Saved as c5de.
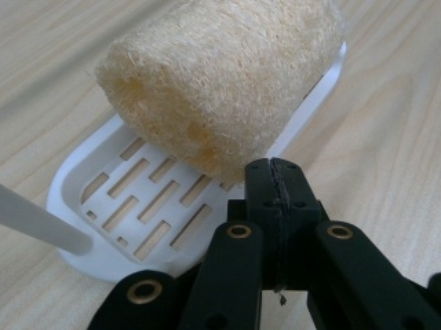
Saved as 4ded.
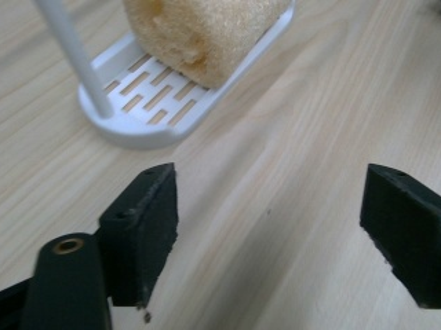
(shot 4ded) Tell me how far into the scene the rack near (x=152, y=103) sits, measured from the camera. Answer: 175 millimetres
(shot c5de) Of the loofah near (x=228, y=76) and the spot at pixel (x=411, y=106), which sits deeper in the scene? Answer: The spot at pixel (x=411, y=106)
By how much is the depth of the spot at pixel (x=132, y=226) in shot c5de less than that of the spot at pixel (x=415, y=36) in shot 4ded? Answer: 84 millimetres
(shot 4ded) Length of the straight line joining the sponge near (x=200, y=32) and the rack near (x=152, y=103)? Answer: 49 millimetres
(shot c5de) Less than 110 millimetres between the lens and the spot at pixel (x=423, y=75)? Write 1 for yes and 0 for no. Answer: 0
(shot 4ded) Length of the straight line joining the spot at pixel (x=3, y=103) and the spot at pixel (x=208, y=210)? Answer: 133 millimetres
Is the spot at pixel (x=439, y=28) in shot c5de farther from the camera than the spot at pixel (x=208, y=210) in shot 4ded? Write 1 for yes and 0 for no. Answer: 1
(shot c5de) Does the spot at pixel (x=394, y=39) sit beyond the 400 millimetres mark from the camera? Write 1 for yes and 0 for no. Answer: 0
